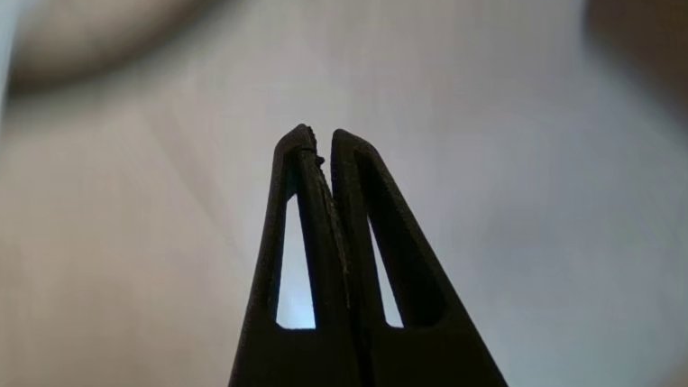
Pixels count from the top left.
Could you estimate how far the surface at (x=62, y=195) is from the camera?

27.3 cm

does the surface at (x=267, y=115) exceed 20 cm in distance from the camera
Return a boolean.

true

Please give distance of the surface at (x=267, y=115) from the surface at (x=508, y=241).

22.2 cm

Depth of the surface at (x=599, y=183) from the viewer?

41.4 cm

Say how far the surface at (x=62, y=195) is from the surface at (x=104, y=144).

3.7 cm

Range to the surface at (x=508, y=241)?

42.5 cm

